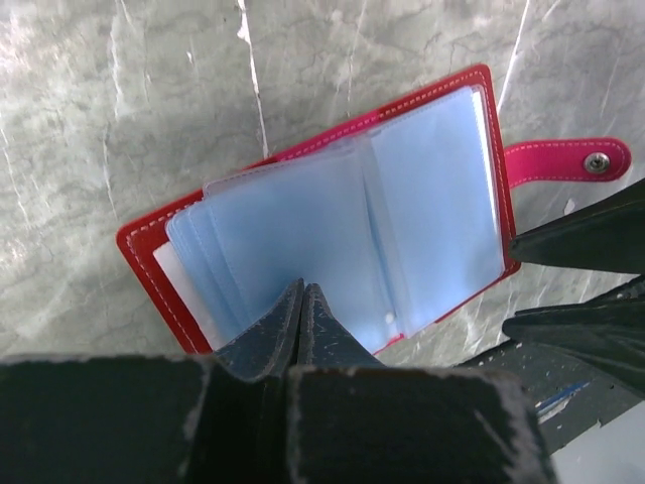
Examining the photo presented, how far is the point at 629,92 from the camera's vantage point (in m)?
0.217

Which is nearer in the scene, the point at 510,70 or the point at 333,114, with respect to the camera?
the point at 333,114

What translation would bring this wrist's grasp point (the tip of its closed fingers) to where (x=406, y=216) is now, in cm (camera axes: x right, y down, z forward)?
(4.1, -2.9, 1.1)

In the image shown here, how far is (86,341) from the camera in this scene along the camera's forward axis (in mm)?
130

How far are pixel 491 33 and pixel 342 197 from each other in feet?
0.325

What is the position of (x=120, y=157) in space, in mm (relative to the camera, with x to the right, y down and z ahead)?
(-61, -26, 119)

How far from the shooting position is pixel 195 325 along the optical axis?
140 mm

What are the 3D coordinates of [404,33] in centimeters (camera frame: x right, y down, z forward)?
(3.2, -8.0, 14.8)

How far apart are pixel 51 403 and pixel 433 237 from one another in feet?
0.511

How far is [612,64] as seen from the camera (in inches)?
8.03

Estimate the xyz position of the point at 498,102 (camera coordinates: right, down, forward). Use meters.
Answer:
(0.080, -0.065, 0.178)

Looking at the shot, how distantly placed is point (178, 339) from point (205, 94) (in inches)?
3.31

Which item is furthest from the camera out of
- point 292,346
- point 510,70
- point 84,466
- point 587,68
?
point 587,68

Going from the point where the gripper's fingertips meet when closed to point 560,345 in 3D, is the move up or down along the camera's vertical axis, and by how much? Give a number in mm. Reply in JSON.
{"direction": "down", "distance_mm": 21}

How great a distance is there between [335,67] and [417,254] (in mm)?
82

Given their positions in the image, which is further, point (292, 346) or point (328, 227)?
point (328, 227)

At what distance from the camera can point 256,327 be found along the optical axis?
99 mm

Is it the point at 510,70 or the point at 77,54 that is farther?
the point at 510,70

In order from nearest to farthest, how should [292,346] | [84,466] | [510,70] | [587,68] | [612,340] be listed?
[84,466]
[292,346]
[612,340]
[510,70]
[587,68]

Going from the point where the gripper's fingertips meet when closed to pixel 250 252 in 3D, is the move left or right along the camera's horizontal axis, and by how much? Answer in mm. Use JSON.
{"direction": "left", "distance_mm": 18}

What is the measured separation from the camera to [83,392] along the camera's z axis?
0.032 m

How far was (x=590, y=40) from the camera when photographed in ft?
0.630

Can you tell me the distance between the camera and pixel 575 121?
20.4 cm

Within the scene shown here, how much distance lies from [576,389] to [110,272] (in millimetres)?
307

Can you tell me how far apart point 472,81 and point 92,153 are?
14.6 centimetres

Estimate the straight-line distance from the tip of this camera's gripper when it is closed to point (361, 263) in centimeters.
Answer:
2.5

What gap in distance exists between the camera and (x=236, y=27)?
0.403 ft
